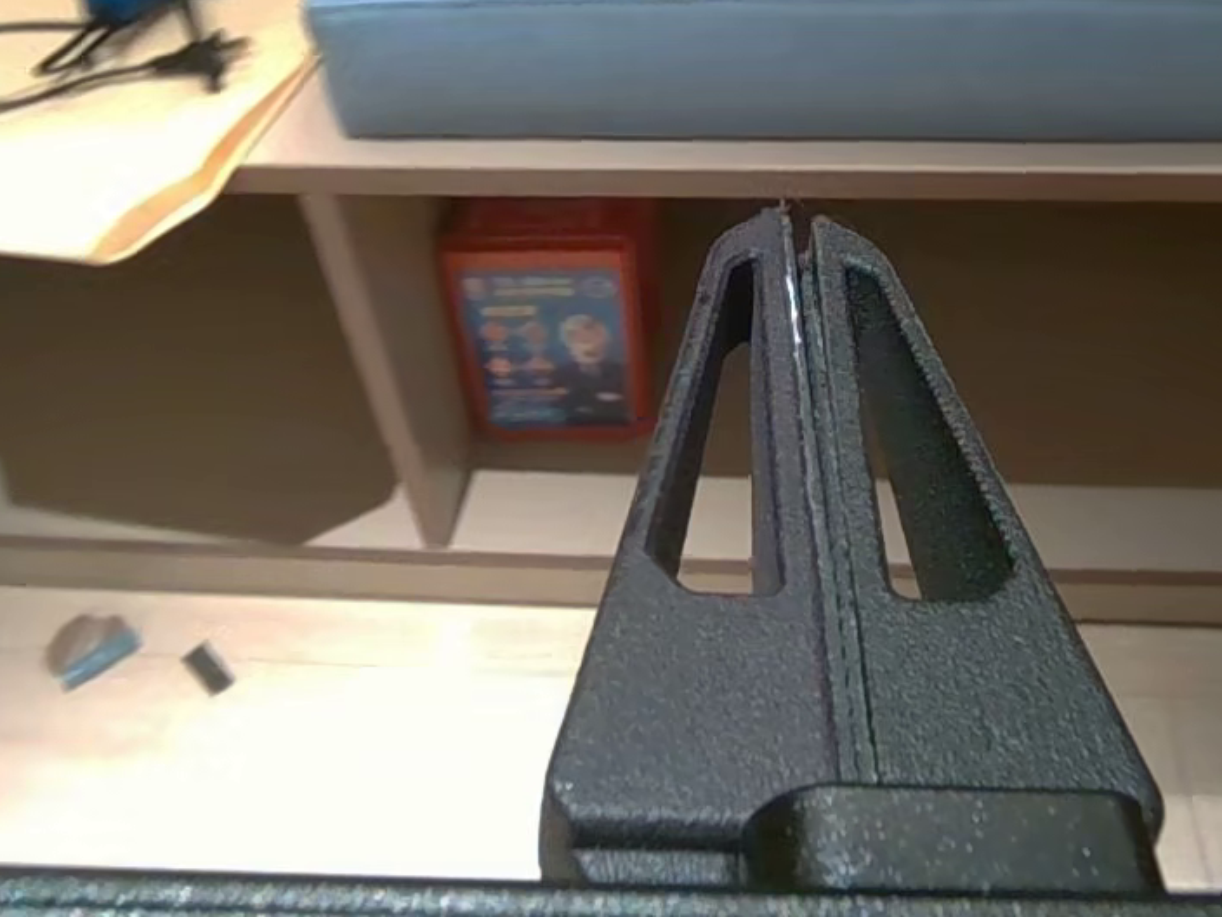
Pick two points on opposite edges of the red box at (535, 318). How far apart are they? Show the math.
Real span ≈ 14.0 cm
Edge pixels: (453, 318), (651, 318)
Span in pixels = 651 - 453 = 198 px
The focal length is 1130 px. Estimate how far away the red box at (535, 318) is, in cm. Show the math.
Distance from the camera = focal length × real span / span in pixels = 1130 × 14.0 / 198 = 79.9 cm
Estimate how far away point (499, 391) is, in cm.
84.7
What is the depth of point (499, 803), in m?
0.76
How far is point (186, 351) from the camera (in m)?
0.96
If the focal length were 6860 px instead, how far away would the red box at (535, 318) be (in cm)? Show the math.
Distance from the camera = focal length × real span / span in pixels = 6860 × 14.0 / 198 = 485.1 cm
